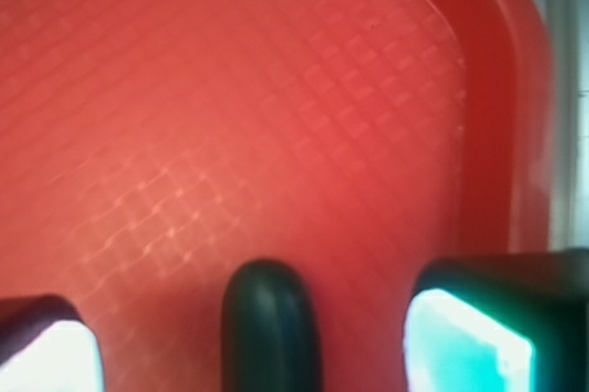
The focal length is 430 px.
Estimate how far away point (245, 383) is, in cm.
9.7
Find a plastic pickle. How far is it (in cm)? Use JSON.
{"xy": [271, 366], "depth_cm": 9.5}
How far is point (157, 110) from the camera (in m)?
0.132
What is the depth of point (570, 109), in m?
0.116
